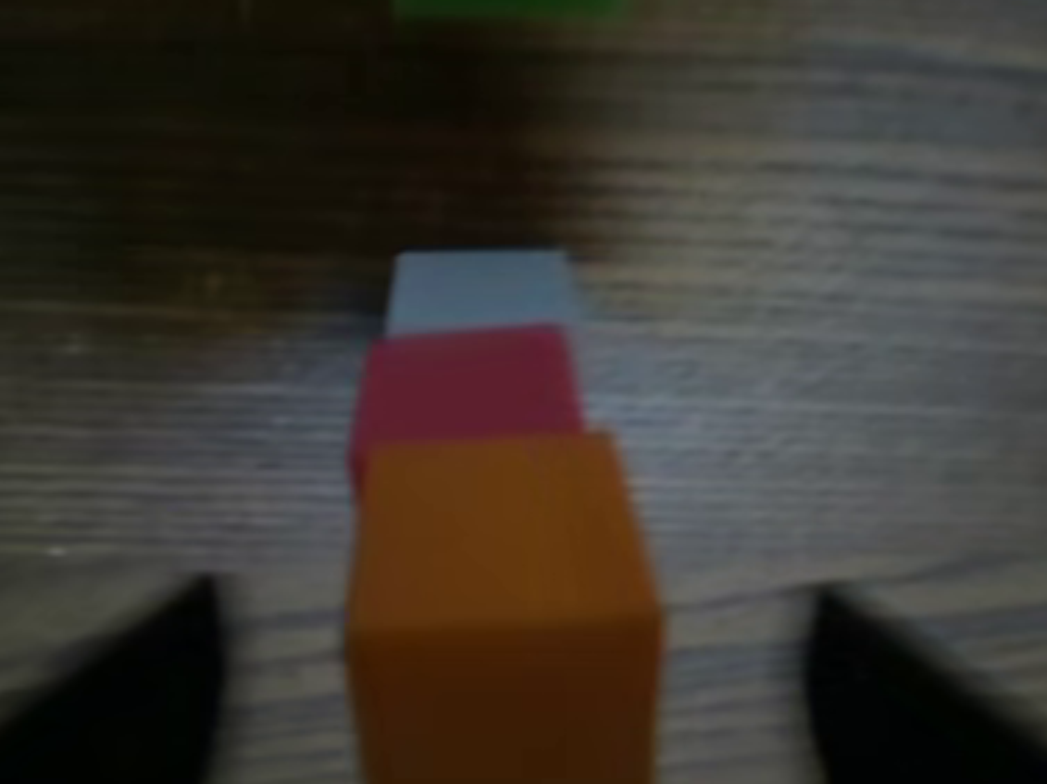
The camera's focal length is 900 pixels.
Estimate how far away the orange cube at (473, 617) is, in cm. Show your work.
Physical size ≈ 2.5 cm
Edge pixels: (348, 617), (659, 617)
Apparent size = 659 − 348 = 311 px
Distance = focal length × physical size ÷ apparent size = 900 × 2.5 ÷ 311 = 7.2 cm
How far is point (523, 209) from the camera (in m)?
0.138
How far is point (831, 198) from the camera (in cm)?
14.0
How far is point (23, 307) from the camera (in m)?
0.139
